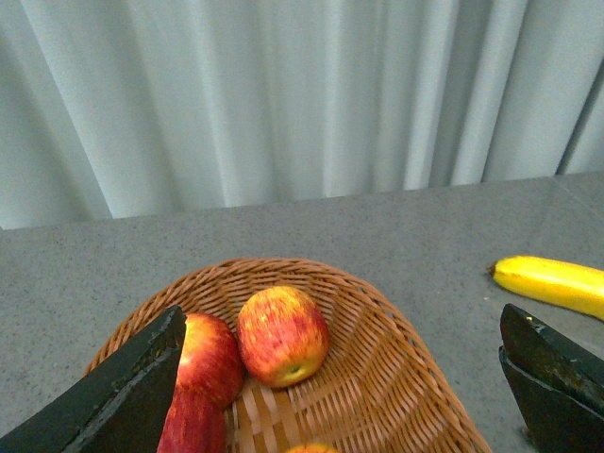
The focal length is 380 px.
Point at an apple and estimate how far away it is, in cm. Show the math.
Position in the image: (281, 326)
Edges: (262, 291), (301, 380)
Size in pixels = √((301 − 262)² + (380 − 291)²) = 97 px
Real size ≈ 7.0 cm
Depth = focal length × real size / size in pixels = 380 × 7.0 / 97 = 27.4 cm
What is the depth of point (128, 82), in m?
0.443
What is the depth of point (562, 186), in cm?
54.3
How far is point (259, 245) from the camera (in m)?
0.461
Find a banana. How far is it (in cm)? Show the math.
Position in the image: (567, 285)
Edges: (544, 301), (556, 260)
Size in pixels = √((556 − 544)² + (301 − 260)²) = 43 px
Real size ≈ 4.1 cm
Depth = focal length × real size / size in pixels = 380 × 4.1 / 43 = 36.2 cm
